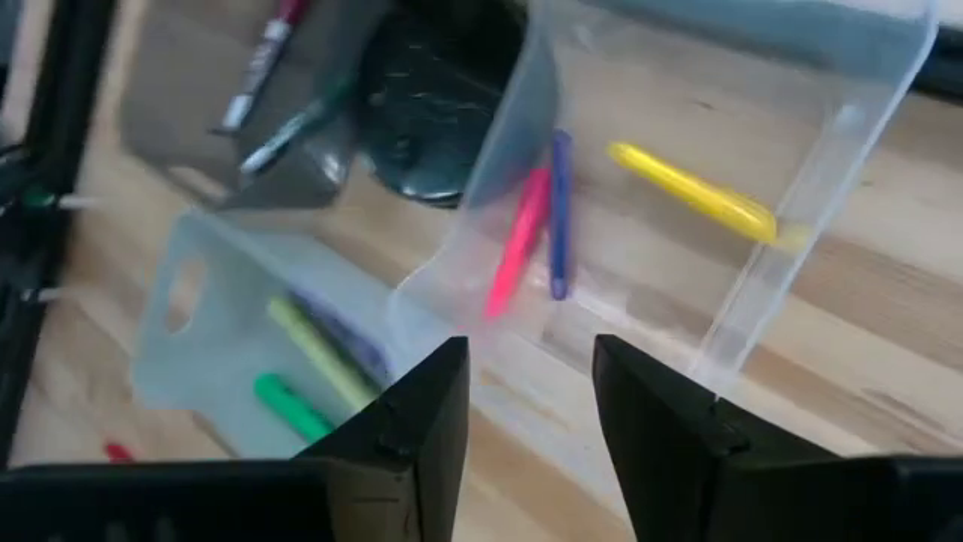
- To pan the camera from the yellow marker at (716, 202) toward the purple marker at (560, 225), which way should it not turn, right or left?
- right
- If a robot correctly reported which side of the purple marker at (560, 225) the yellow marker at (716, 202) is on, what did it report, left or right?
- right
